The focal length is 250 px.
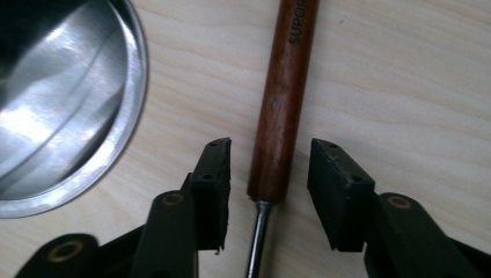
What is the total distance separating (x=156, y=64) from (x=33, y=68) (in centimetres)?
6.1

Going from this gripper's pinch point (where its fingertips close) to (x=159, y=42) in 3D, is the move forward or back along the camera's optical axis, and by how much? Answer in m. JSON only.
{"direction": "forward", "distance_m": 0.020}

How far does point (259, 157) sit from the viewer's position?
107 mm

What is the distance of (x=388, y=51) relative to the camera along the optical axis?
0.120m

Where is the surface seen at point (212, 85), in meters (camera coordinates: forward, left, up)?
(0.127, 0.016, 0.027)

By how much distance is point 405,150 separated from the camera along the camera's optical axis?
115 mm

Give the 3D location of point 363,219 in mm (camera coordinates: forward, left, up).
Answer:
(69, -32, -22)

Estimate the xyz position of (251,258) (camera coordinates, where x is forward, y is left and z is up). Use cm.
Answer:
(9.0, -0.2, -4.3)

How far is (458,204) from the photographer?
0.365ft

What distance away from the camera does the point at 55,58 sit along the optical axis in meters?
0.128

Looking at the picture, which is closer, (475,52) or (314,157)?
(314,157)

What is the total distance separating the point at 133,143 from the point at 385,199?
115 millimetres

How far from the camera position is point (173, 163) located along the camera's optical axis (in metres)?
0.126

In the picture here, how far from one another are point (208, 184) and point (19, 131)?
0.122 m

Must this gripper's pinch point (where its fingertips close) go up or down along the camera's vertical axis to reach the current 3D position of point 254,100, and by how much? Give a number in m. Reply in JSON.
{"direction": "up", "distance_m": 0.026}

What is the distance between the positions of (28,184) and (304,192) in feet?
0.463

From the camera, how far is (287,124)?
107mm

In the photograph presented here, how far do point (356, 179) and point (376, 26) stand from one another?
3.59 inches

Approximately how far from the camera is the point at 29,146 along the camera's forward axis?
12.8 cm

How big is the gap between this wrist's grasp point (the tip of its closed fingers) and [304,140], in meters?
0.022

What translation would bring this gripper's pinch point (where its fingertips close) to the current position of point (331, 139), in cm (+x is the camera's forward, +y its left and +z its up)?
(0.7, -3.2, 0.6)

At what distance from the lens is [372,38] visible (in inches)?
4.76

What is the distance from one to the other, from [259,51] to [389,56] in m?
0.062

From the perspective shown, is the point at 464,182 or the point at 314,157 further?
the point at 464,182
